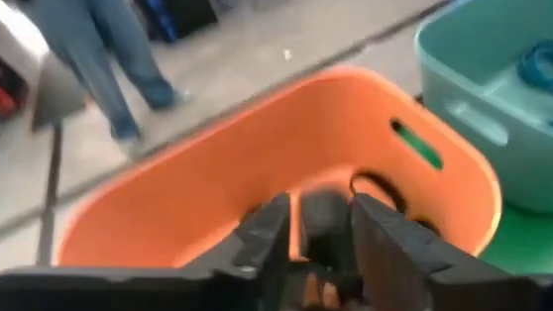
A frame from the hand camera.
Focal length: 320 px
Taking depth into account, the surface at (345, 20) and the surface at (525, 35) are 2.12 metres apart.
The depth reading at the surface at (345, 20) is 2.28 metres.
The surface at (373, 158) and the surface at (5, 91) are 3.38 metres apart.
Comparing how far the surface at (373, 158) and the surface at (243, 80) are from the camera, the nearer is the surface at (373, 158).
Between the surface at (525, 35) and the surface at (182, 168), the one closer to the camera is the surface at (182, 168).
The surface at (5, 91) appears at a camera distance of 2.70 metres.
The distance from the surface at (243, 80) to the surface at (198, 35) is 0.93 metres.
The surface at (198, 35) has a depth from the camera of 2.76 metres.
